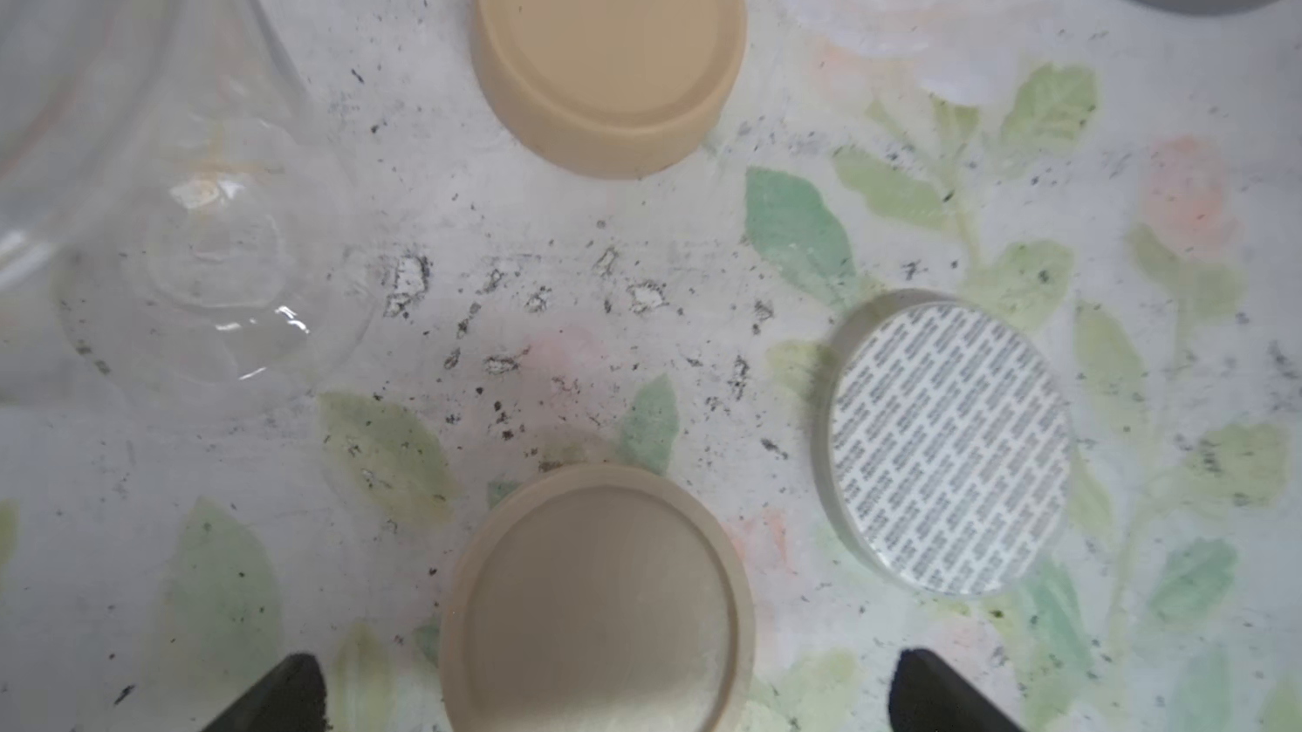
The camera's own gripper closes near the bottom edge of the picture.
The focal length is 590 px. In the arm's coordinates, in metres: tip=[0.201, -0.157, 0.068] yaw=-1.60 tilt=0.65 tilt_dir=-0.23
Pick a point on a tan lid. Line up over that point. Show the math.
Tan lid: pixel (595, 639)
Spot straight below the gripper: (588, 616)
Gap right in the picture ≈ 0.001 m
Gap up in the picture ≈ -0.005 m
Picture right, in the arm's axes = (cos(yaw), sin(yaw)) = (cos(-1.60), sin(-1.60)) = (-0.029, -1.000)
Picture up, in the arm's axes = (-sin(yaw), cos(yaw)) = (1.000, -0.029)
Move = gap right × picture right + gap up × picture up = 0.001 × (-0.029, -1.000) + (-0.005) × (1.000, -0.029) = (-0.005, -0.001) m
New position = tip + move = (0.201, -0.157) + (-0.005, -0.001) = (0.196, -0.158) m
Length of the move = √((-0.005)² + (-0.001)²) = 0.005 m
Lined up before the move (within 0.02 m)? 0.005 < 0.02, so yes
